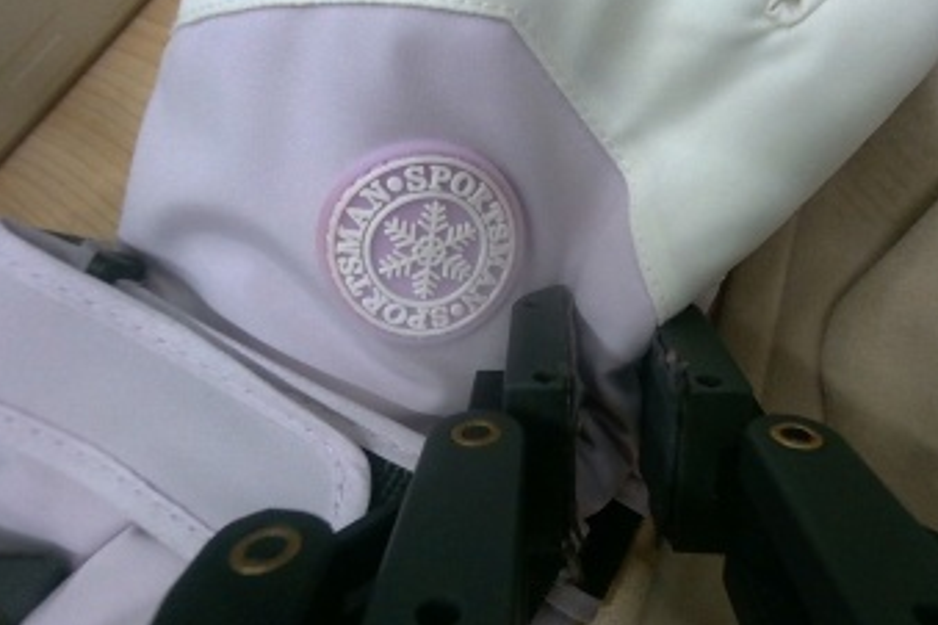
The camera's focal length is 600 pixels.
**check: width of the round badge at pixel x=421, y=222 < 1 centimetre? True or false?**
false

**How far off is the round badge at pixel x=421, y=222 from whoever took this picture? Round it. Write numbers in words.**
nine centimetres

